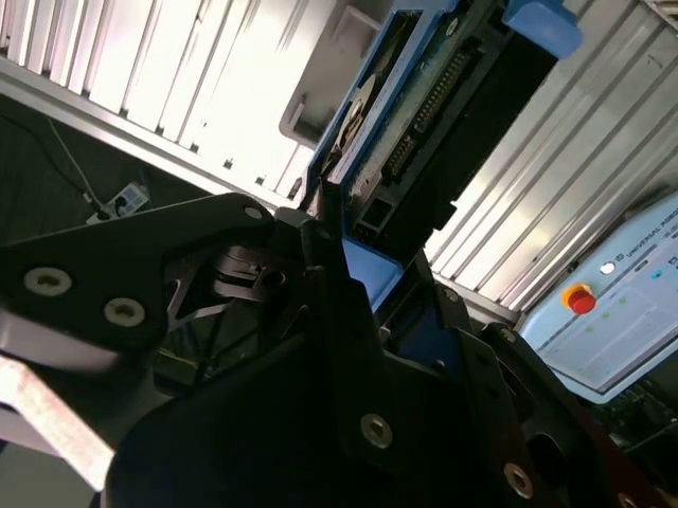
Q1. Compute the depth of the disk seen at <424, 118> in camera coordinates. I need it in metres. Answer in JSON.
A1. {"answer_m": 0.118}

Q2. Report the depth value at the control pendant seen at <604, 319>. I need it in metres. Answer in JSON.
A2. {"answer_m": 0.557}

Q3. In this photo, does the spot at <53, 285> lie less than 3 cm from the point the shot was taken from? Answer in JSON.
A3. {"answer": false}

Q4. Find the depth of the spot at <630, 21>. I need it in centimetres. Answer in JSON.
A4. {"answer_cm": 41.2}

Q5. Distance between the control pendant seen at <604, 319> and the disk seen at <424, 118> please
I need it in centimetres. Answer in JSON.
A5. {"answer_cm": 56.6}

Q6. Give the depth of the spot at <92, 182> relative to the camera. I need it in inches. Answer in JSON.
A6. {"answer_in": 52.9}

